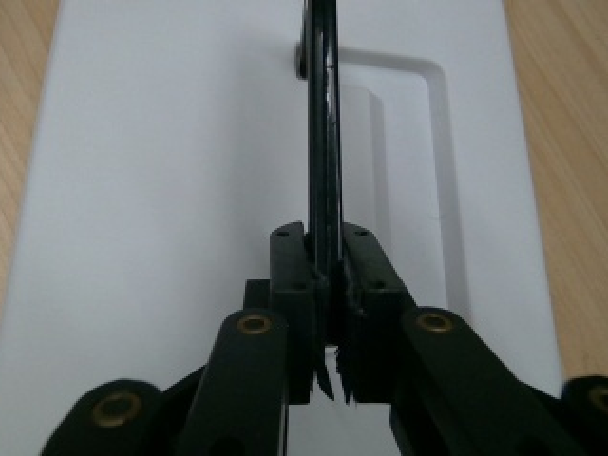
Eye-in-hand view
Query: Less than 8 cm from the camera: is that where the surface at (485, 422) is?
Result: yes
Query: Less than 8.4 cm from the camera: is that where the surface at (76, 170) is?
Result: no
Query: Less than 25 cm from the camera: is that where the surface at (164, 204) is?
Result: yes
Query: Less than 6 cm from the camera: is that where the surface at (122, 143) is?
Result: no
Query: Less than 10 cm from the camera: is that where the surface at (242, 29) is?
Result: no
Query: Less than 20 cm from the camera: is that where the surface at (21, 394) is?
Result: yes
